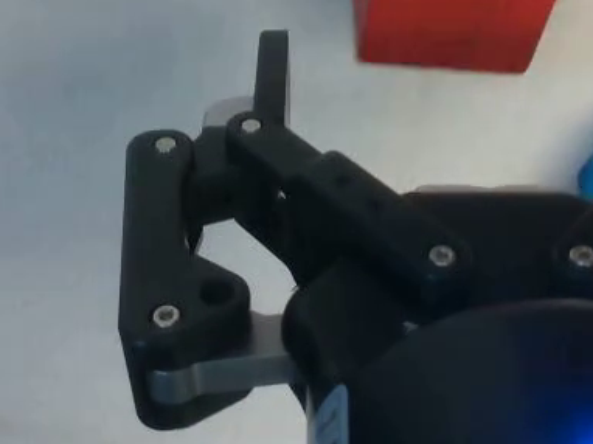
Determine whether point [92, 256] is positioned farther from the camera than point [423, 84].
yes
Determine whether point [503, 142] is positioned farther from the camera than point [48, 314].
no
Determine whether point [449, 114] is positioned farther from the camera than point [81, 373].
no
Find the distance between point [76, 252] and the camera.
40.3 centimetres
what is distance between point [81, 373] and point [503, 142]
24.7 centimetres
